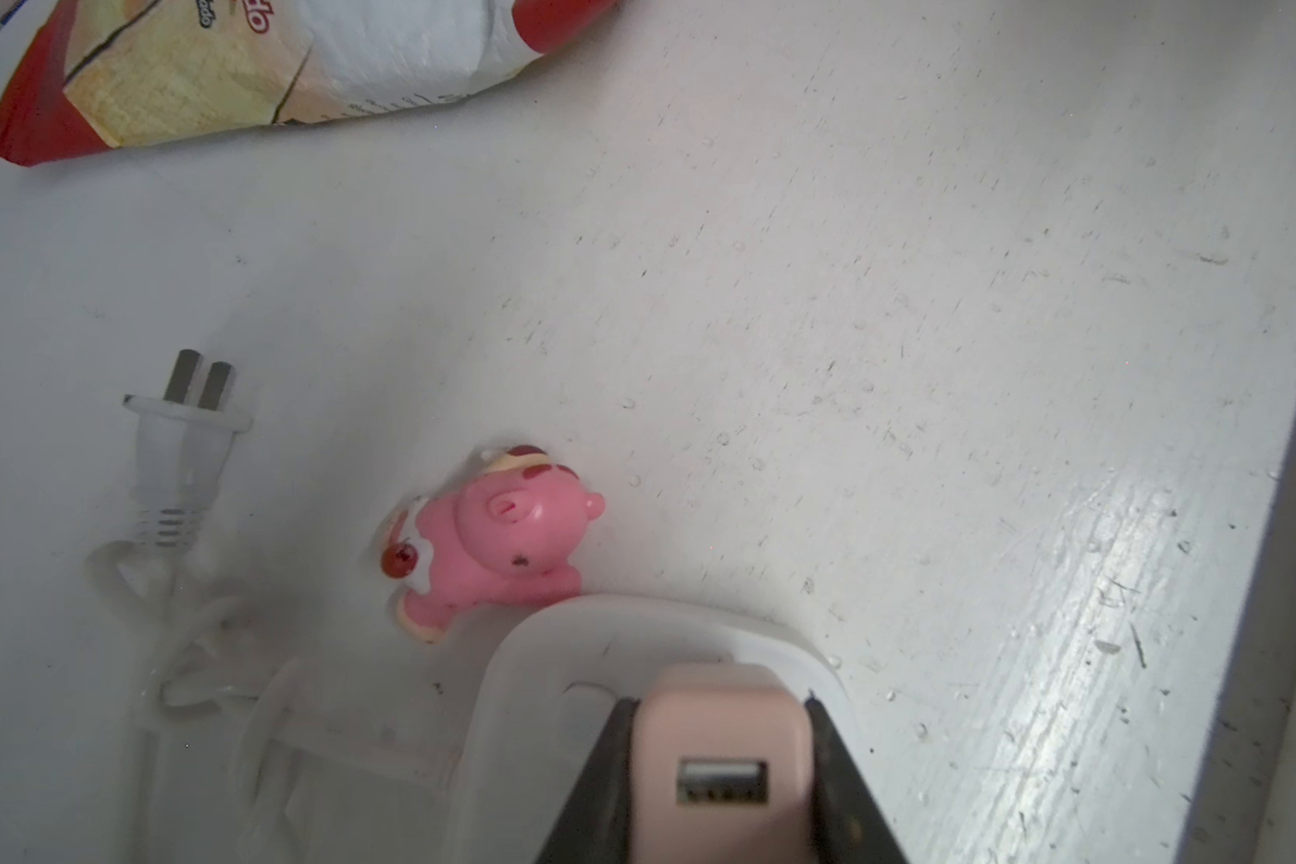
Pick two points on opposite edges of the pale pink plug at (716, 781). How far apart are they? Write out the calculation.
Physical size ~ 2.5 cm
Edges: (630, 781), (813, 781)
Apparent size = 813 - 630 = 183 px
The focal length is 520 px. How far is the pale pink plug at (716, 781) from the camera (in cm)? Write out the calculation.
Depth = focal length * physical size / apparent size = 520 * 2.5 / 183 = 7.1 cm
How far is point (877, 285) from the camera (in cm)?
17.6
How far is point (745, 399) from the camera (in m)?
0.171
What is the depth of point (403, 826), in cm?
15.5
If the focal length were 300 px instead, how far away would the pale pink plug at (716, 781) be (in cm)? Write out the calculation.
Depth = focal length * physical size / apparent size = 300 * 2.5 / 183 = 4.1 cm
